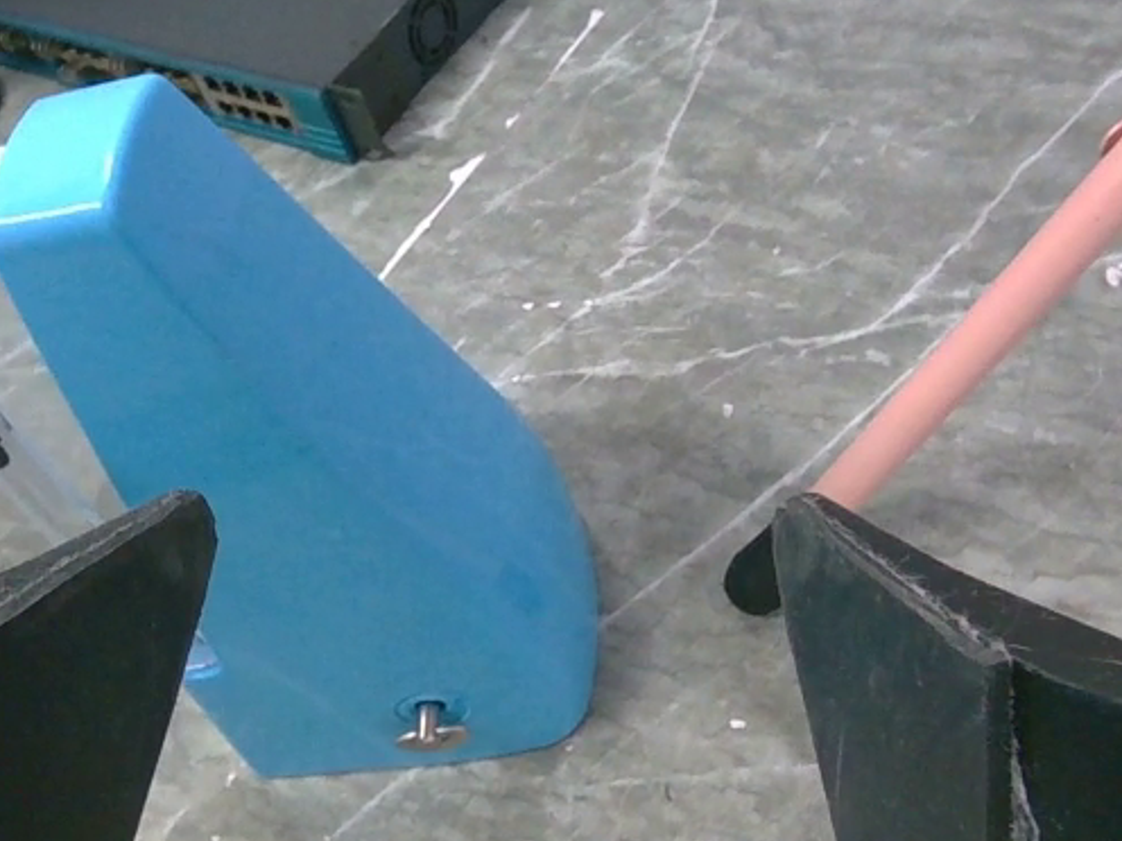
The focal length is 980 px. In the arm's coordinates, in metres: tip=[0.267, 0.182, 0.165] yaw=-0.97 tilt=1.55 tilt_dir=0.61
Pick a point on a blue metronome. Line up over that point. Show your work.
Blue metronome: pixel (261, 385)
Spot straight below the gripper: (642, 807)
Error right in the picture ≈ -0.044 m
Error up in the picture ≈ 0.034 m
Picture right, in the arm's axes = (cos(yaw), sin(yaw)) = (cos(-0.97), sin(-0.97)) = (0.565, -0.825)
Picture up, in the arm's axes = (-sin(yaw), cos(yaw)) = (0.825, 0.565)
Move = error right × picture right + error up × picture up = -0.044 × (0.565, -0.825) + 0.034 × (0.825, 0.565) = (0.003, 0.056) m
New position = tip + move = (0.267, 0.182) + (0.003, 0.056) = (0.270, 0.238) m
Distance to move = √(0.003² + 0.056²) = 0.056 m
Already lined up (within 0.02 m)? 0.056 ≥ 0.02, so no
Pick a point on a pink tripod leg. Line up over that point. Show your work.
Pink tripod leg: pixel (908, 417)
Spot straight below the gripper: (642, 807)
Error right in the picture ≈ 0.081 m
Error up in the picture ≈ 0.071 m
Picture right, in the arm's axes = (cos(yaw), sin(yaw)) = (cos(-0.97), sin(-0.97)) = (0.565, -0.825)
Picture up, in the arm's axes = (-sin(yaw), cos(yaw)) = (0.825, 0.565)
Move = error right × picture right + error up × picture up = 0.081 × (0.565, -0.825) + 0.071 × (0.825, 0.565) = (0.104, -0.027) m
New position = tip + move = (0.267, 0.182) + (0.104, -0.027) = (0.371, 0.155) m
Distance to move = √(0.104² + (-0.027)²) = 0.107 m
Already lined up (within 0.02 m)? 0.107 ≥ 0.02, so no
